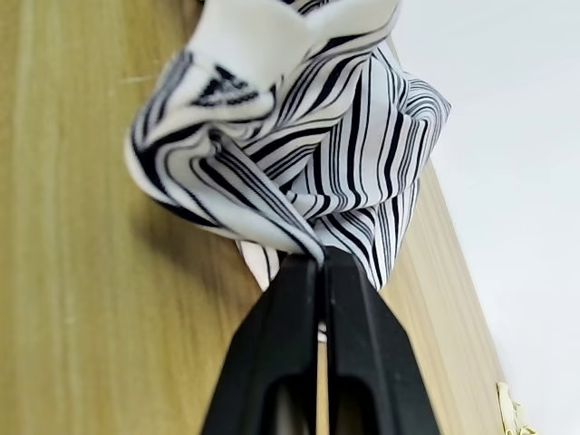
**Question:** What distance is the spot at pixel x=315, y=59 from the camera at? (Unit: centimetres)
**Answer:** 9.4cm

**Question:** closest to cam between the spot at pixel x=487, y=236 and the spot at pixel x=224, y=161?
**Answer:** the spot at pixel x=224, y=161

**Question:** Work out which of the spot at pixel x=368, y=38 and the spot at pixel x=348, y=180 is closer to the camera.
**Answer:** the spot at pixel x=368, y=38

**Question:** What's the distance to the spot at pixel x=565, y=331 from the camera position? (Unit: centimetres)
**Answer:** 52.0cm

**Question:** Distance from the spot at pixel x=487, y=236 to the spot at pixel x=348, y=180? (Unit: centimetres)
**Answer:** 58.9cm

**Question:** What's the depth of the spot at pixel x=326, y=258 in this frame? (Unit: centimetres)
**Answer:** 8.0cm

